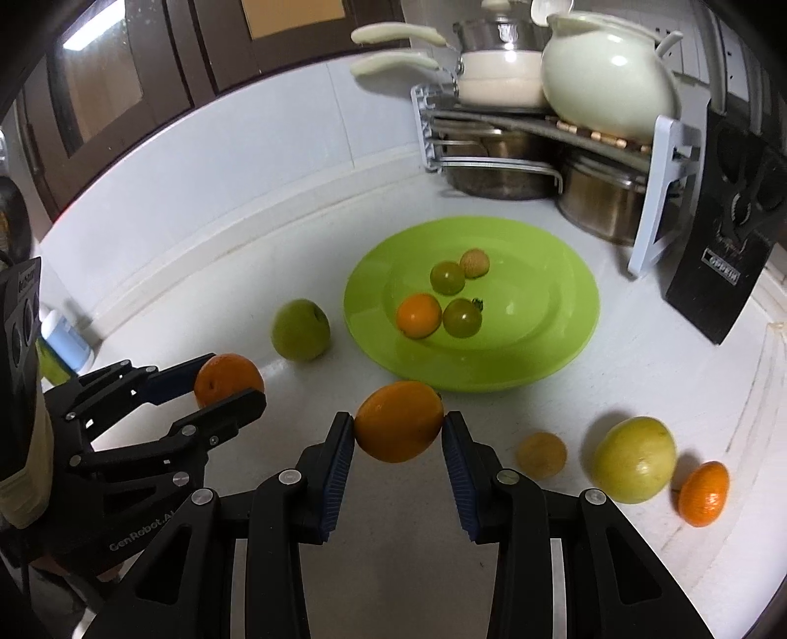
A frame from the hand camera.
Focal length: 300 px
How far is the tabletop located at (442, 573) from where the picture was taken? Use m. 0.124
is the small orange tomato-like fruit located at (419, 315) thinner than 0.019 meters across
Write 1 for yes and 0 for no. 0
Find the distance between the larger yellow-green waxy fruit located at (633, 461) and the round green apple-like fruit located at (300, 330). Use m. 0.226
